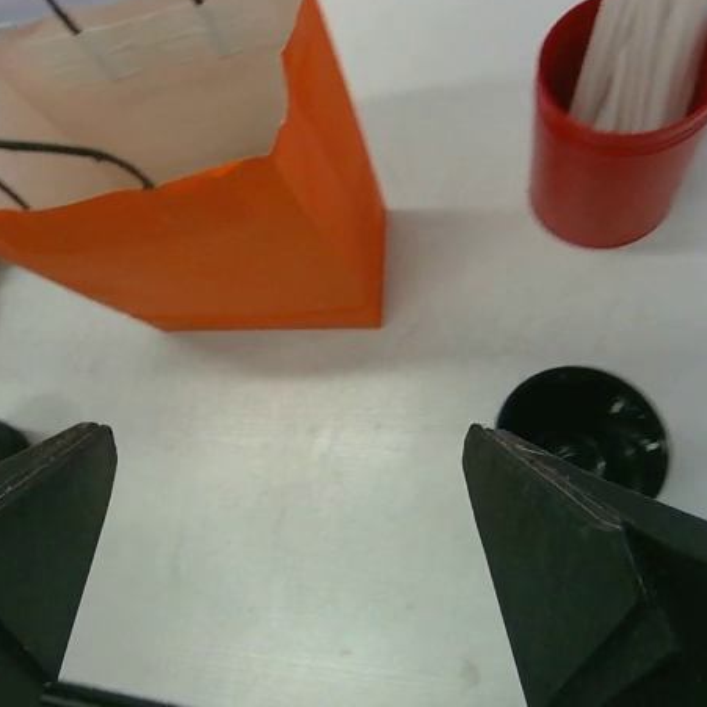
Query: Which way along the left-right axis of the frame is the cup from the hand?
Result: right
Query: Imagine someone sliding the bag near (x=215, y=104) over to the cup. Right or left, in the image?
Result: right
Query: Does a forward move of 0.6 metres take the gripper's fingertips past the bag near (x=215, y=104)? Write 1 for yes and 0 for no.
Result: 1
